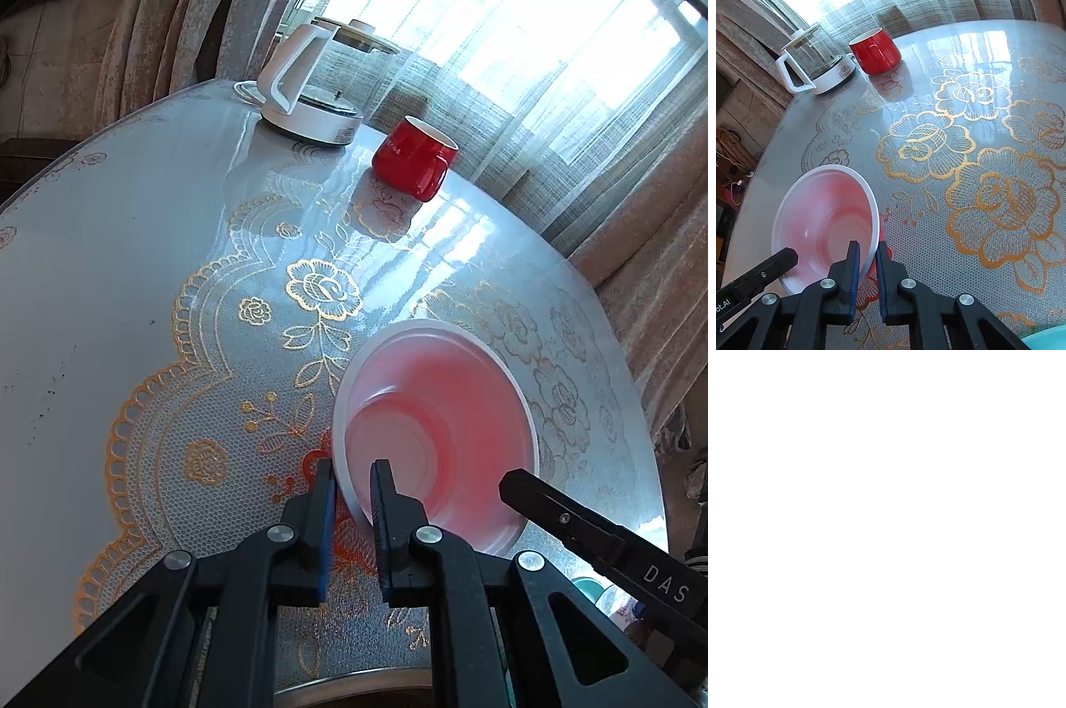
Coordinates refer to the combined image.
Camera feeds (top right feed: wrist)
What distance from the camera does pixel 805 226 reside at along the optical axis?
0.544 feet

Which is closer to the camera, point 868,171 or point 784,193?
point 868,171

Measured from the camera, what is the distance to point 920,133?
225mm

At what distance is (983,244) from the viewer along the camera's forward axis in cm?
13.3

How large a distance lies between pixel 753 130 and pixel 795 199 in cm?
153.2

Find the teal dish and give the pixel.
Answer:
(1062, 338)

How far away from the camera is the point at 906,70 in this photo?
1.084ft

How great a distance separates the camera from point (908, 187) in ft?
0.629

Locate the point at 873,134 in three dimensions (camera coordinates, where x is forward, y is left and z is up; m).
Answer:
(0.259, 0.023, 0.057)

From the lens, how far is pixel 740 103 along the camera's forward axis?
1007 mm

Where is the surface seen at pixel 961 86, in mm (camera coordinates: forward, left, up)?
(245, -106, 132)

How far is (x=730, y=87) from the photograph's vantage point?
0.836 m

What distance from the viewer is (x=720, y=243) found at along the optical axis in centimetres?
162.9

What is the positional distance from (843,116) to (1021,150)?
0.927ft

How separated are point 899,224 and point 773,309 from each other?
136mm

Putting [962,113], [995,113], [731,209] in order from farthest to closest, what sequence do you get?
[731,209] > [962,113] > [995,113]

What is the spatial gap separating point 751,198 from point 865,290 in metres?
0.345

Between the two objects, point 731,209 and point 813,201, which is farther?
point 731,209
